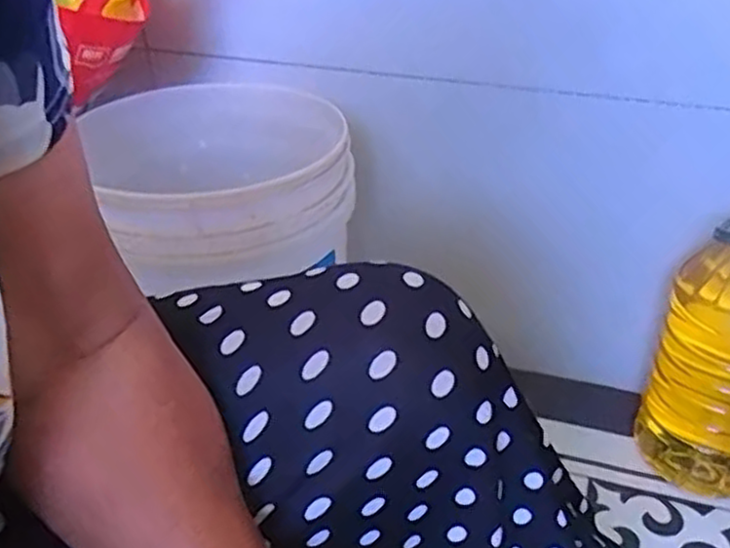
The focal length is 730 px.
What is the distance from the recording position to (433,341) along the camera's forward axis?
40.0cm

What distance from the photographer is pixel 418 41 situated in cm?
82.5

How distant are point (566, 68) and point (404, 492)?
53.3 centimetres

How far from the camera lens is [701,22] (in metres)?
0.734

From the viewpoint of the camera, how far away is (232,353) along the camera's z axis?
1.331 feet

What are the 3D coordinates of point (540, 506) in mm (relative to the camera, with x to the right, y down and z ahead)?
(111, 147, 457)

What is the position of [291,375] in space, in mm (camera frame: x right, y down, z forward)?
(-39, 55, 394)

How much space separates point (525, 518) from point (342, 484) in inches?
5.25

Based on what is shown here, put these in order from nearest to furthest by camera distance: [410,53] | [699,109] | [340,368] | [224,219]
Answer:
[340,368] < [224,219] < [699,109] < [410,53]

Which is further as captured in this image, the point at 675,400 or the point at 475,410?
the point at 675,400

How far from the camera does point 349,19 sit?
2.745 ft

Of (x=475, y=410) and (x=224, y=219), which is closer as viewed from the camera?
(x=475, y=410)

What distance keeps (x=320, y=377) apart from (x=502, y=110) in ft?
1.747

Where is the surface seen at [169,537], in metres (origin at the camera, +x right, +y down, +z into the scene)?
(-0.093, 0.125, 0.351)

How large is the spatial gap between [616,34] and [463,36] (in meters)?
0.163

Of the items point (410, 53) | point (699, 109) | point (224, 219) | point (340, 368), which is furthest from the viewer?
point (410, 53)

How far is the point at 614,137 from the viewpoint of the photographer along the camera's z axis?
79.9cm

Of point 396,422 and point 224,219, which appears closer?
point 396,422

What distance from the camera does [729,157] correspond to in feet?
2.467

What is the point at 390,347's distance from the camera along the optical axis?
0.392m

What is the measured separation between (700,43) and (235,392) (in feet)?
2.035

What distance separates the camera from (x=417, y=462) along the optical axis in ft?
1.337

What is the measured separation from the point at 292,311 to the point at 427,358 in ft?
0.261
